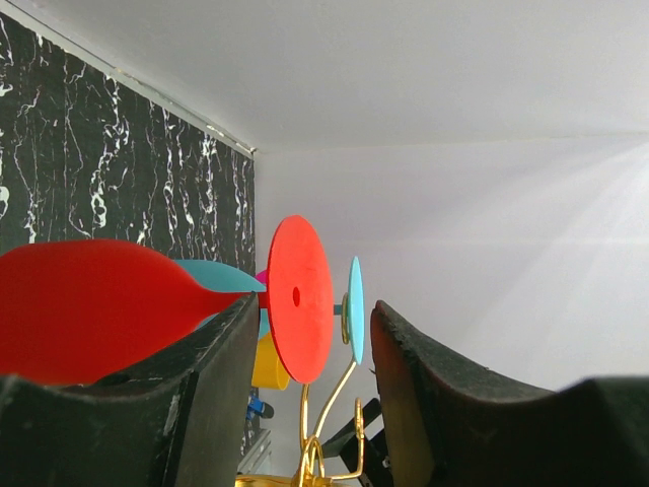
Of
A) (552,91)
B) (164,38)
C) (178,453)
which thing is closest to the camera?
(178,453)

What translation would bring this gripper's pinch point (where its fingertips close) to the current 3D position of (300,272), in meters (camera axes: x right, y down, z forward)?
(-0.006, -0.007, 0.035)

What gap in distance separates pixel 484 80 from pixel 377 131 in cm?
29.0

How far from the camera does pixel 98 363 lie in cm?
19.0

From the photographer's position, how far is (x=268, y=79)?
2.112 ft

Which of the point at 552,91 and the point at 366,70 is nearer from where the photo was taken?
the point at 366,70

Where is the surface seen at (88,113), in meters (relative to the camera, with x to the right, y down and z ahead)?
(-0.281, -0.163, 0.482)

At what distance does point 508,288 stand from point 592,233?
214 mm

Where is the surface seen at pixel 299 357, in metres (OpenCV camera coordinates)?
(-0.008, 0.048, 0.170)

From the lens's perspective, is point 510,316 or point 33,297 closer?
point 33,297

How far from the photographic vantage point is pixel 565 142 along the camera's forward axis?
905 mm

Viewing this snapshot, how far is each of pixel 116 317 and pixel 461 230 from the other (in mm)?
876

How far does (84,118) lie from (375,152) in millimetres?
696

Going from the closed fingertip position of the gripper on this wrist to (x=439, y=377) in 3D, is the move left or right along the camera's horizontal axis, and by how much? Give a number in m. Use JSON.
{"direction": "right", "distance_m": 0.023}

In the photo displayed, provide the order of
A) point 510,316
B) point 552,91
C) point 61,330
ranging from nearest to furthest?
point 61,330
point 552,91
point 510,316

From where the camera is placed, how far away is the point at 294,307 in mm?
173

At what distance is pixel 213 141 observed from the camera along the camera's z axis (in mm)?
809

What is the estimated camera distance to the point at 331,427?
1018 millimetres

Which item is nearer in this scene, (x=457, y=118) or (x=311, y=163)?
(x=457, y=118)

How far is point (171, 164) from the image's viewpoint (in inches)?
25.96

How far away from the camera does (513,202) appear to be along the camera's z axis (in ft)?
3.02

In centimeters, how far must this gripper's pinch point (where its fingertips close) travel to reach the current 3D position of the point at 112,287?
11.1

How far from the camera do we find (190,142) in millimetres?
718

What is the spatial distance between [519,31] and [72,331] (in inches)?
23.52

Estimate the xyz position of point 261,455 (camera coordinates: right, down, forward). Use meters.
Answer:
(-0.143, 0.532, 1.004)

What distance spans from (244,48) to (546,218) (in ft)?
2.44

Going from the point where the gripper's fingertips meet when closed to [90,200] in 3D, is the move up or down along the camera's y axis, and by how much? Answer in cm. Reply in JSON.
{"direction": "up", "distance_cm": 7.5}
